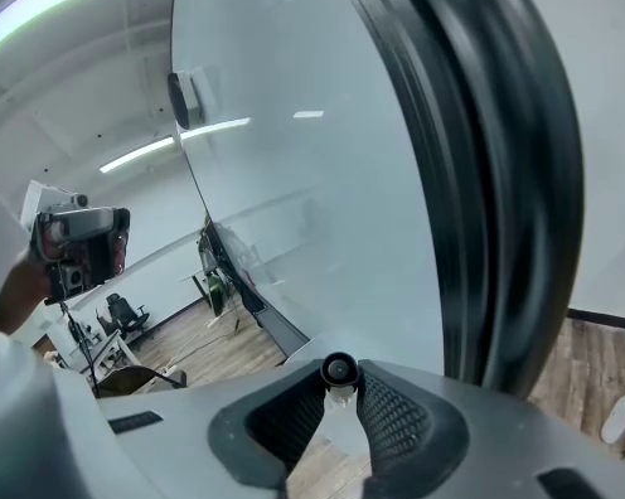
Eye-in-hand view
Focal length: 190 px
- the marker at pixel (338, 371) depth from viewpoint: 0.09 meters
- est. distance pixel (169, 227) to the marker at pixel (338, 371): 4.65 meters
- depth reading for pixel (179, 333): 2.80 meters
- pixel (202, 292) distance from viewpoint: 3.35 meters
- pixel (161, 257) camera range: 3.54 meters
- depth excess of pixel (169, 227) over pixel (248, 320): 1.21 meters
- which farther pixel (226, 164) or pixel (168, 299): pixel (168, 299)
